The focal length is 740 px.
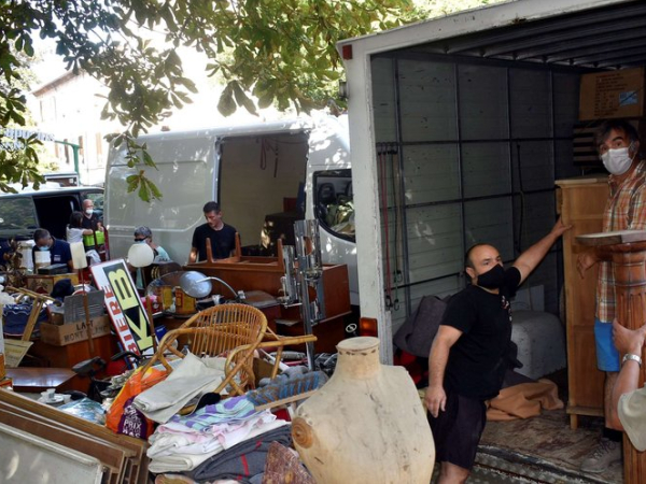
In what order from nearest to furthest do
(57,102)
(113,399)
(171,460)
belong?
(171,460)
(113,399)
(57,102)

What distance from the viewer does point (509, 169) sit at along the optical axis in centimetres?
668

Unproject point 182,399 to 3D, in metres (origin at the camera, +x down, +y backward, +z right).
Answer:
(0.87, -4.05, -0.77)

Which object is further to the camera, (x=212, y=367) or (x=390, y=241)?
(x=390, y=241)

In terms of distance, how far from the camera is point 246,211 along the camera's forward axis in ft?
36.5

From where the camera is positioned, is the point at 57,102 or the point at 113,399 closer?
the point at 113,399

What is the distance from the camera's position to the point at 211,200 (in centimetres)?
943

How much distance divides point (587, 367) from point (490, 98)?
8.68ft

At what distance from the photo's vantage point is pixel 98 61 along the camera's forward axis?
636cm

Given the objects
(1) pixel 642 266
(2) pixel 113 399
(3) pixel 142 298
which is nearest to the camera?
(1) pixel 642 266

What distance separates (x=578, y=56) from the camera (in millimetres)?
6791

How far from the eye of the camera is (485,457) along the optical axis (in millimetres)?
4334

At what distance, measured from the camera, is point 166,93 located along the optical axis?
6337mm

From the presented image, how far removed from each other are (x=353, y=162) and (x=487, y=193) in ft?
7.34

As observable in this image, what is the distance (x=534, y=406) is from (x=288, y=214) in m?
5.38

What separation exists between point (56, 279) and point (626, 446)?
6.23 metres

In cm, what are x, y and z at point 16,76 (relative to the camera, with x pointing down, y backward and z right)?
(-147, -658, -273)

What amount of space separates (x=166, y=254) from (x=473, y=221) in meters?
4.95

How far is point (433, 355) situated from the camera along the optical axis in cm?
387

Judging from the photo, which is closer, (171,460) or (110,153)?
(171,460)

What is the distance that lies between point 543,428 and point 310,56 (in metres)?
3.56

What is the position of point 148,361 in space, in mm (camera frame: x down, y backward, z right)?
(821, -5050, -1197)

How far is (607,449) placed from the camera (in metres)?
4.16
